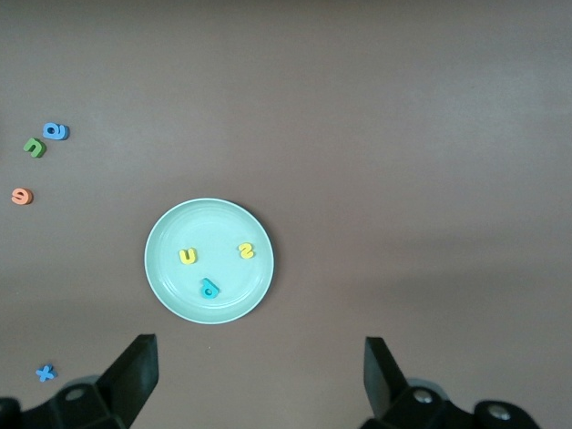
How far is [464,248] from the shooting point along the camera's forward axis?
1.827ft

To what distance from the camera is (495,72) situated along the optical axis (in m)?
0.526

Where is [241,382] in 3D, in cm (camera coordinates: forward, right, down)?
(58.9, -7.4, 28.2)

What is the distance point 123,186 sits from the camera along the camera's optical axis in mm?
554

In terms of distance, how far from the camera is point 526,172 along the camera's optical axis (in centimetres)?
54.2

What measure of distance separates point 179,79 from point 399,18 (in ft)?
1.115

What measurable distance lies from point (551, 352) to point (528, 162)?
0.315 m

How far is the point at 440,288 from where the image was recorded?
22.23 inches

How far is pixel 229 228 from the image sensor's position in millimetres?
552

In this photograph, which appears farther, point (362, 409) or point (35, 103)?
point (362, 409)

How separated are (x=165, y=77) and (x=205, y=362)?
0.461m

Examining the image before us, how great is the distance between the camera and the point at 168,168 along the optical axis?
1.802ft

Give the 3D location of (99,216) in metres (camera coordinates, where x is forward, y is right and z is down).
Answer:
(0.560, -0.297, 0.003)

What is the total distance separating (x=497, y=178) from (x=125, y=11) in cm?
62.1

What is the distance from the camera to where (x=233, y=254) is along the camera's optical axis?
558 millimetres

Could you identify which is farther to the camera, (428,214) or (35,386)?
(35,386)

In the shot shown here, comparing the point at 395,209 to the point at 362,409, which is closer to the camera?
the point at 395,209

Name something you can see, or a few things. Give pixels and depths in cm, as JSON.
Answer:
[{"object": "green plate", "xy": [165, 235], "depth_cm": 55.0}]
